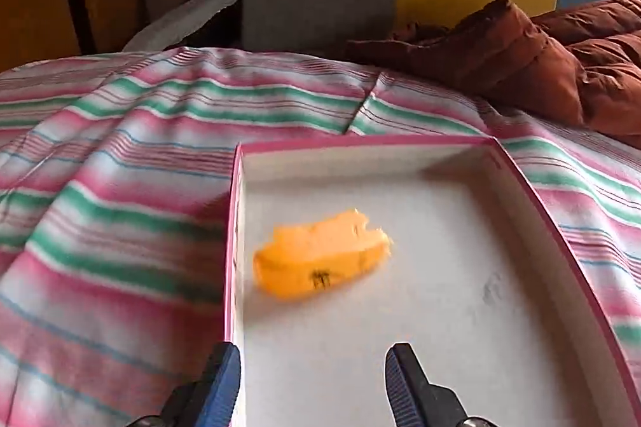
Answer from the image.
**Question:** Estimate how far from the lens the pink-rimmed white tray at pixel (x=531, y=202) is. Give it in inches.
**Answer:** Looks like 8.8in.

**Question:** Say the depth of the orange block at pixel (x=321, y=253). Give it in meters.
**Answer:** Its depth is about 0.195m.

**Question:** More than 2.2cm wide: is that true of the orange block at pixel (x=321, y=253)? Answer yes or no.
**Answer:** Yes

